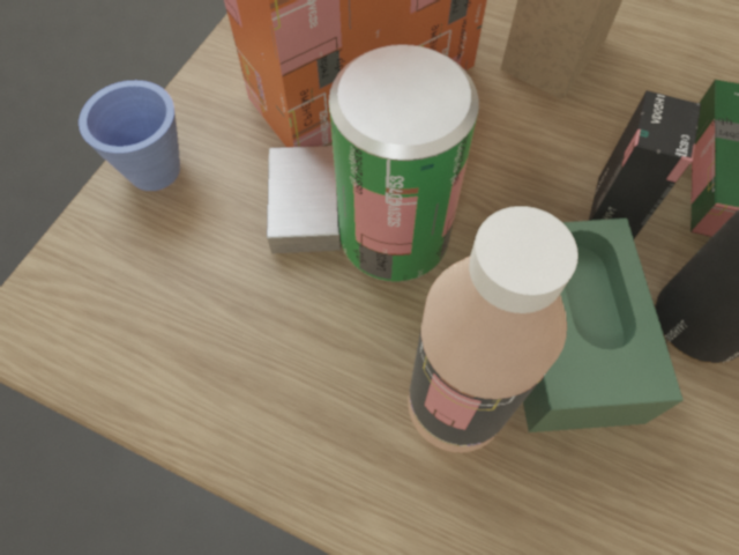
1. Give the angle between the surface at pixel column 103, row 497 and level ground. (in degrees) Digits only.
0
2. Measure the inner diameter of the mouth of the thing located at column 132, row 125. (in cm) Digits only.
5
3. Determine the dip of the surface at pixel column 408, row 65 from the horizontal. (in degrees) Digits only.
0
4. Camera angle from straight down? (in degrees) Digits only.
27
